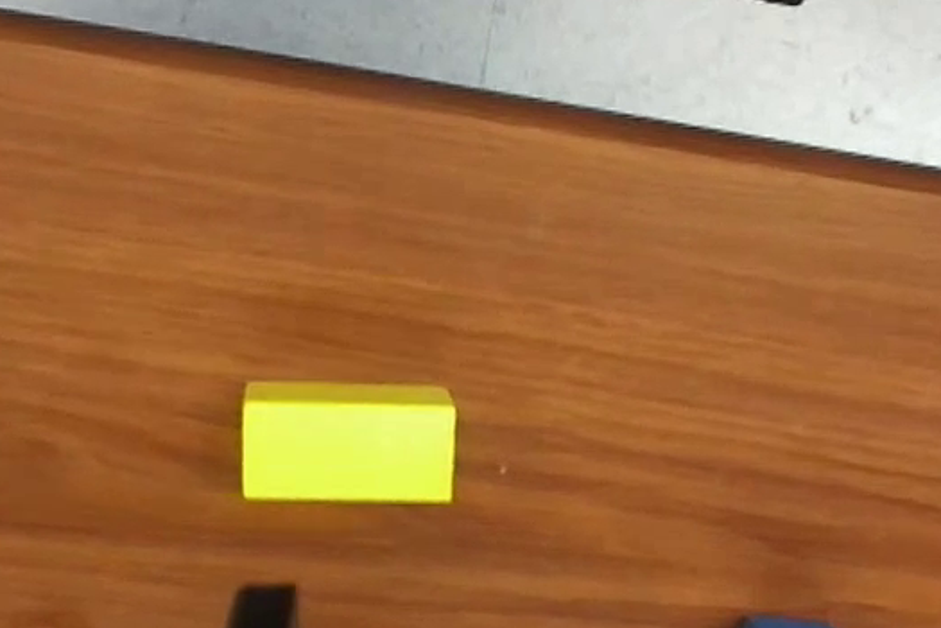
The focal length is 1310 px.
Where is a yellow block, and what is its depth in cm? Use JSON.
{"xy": [339, 440], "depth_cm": 34.8}
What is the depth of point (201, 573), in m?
0.41
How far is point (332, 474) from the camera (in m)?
0.35
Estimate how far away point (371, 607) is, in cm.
42.2
